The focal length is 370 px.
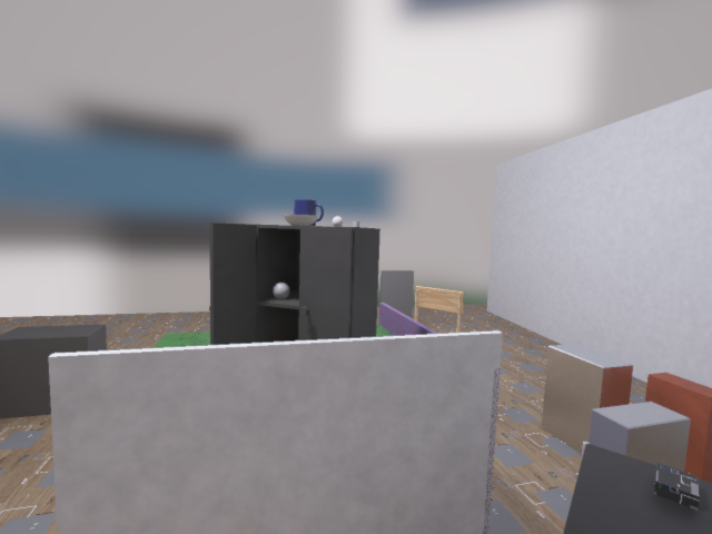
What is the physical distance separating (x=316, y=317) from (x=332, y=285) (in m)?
0.115

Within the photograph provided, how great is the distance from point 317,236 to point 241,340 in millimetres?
420

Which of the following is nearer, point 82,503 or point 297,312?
point 82,503

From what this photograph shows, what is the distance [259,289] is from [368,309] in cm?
37.3

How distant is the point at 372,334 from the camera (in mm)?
1307

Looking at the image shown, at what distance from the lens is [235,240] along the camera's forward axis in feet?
3.672

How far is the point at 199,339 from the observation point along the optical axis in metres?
1.642

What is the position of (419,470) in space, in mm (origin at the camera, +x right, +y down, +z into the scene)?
(180, 570, 1026)

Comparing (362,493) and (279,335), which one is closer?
(362,493)

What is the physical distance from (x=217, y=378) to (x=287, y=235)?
2.109ft

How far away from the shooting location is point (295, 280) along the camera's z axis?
1443 mm

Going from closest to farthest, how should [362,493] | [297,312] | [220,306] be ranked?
1. [362,493]
2. [220,306]
3. [297,312]

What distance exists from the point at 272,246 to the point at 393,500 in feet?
2.821

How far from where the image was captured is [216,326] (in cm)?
108.3

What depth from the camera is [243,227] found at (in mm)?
1142

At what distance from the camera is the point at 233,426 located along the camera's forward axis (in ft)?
2.860

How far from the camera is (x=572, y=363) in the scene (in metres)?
2.265

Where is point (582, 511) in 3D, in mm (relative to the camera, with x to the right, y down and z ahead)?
(439, 473, 708)

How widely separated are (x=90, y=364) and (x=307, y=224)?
0.684 metres

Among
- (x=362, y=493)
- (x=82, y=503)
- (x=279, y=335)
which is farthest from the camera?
(x=279, y=335)

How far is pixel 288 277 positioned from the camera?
4.569ft

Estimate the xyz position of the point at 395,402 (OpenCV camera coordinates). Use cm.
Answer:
(10.6, 36.4, 98.4)

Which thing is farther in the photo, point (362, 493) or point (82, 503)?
point (362, 493)
